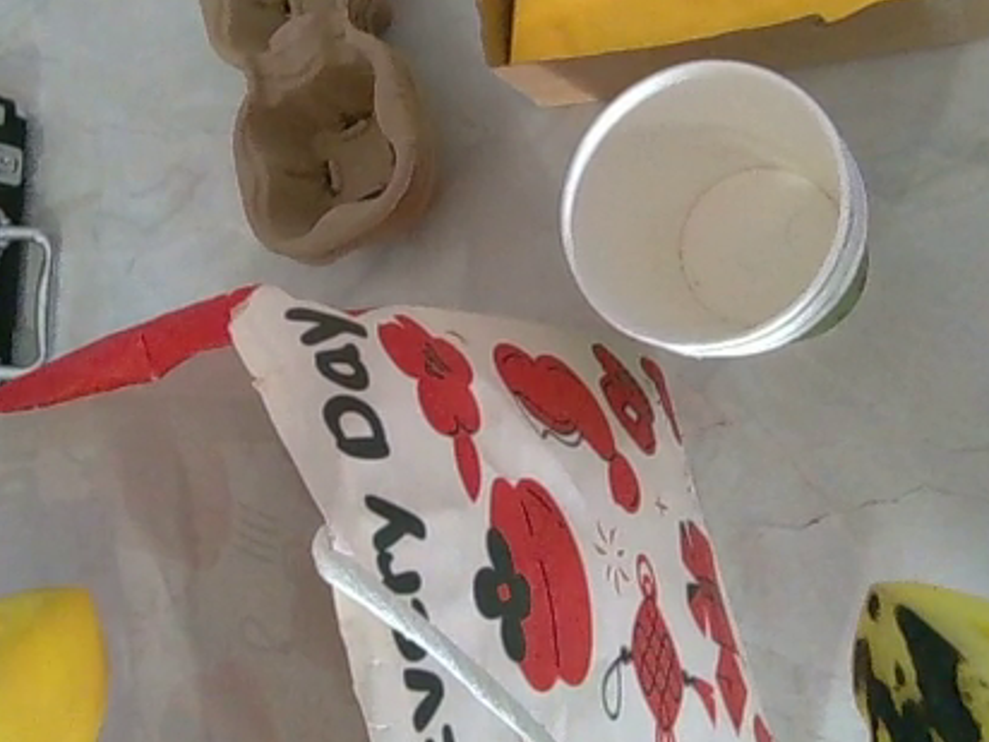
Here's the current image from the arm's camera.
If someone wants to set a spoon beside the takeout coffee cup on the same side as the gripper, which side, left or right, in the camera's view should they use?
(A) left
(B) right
A
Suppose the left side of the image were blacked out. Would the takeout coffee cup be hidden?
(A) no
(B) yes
A
